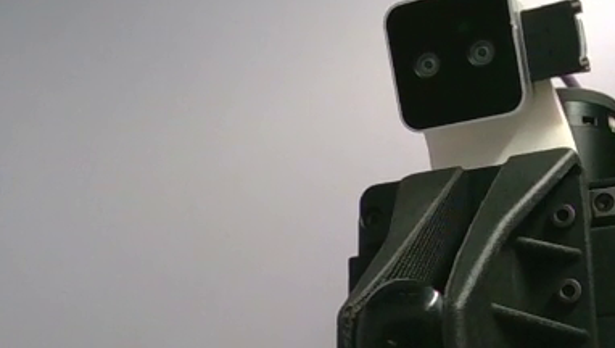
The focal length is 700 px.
The spot at (169, 205) is how far from the camera?
approx. 79.8 centimeters
Can you tell me whether the spot at (477, 285) or the spot at (81, 24) is closer to the camera?
the spot at (477, 285)
The spot at (322, 70) — depth?
approx. 77.7 centimeters
Is the spot at (421, 326) less than 26 centimeters from the camera?
yes
Depth of the spot at (158, 36) from the viewer?
approx. 83.5 centimeters
